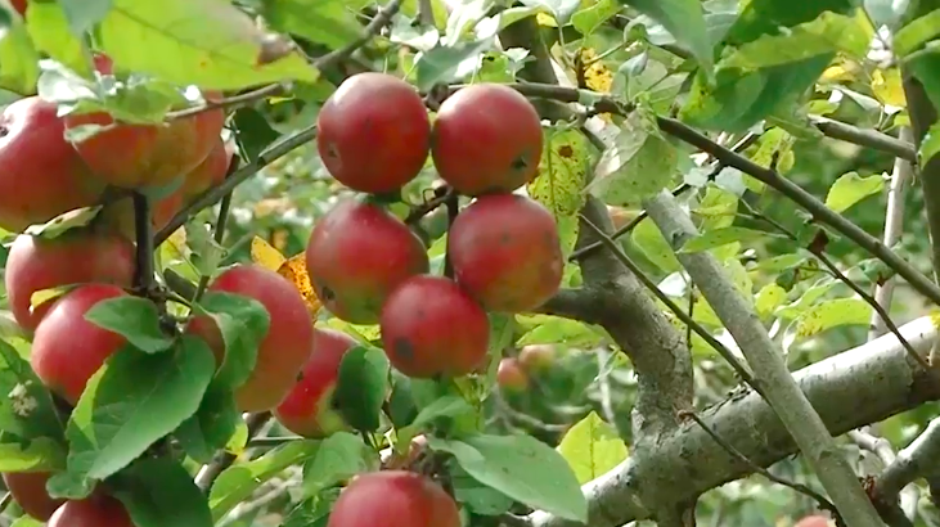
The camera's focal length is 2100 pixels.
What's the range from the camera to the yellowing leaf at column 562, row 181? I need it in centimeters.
116.9 cm
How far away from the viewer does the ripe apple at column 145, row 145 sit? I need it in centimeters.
101.0 cm
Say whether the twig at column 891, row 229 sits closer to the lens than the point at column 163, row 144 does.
no
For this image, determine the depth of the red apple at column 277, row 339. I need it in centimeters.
104.2 cm
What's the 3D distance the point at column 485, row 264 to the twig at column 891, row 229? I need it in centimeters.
52.9 cm
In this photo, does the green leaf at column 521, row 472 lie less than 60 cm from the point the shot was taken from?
no
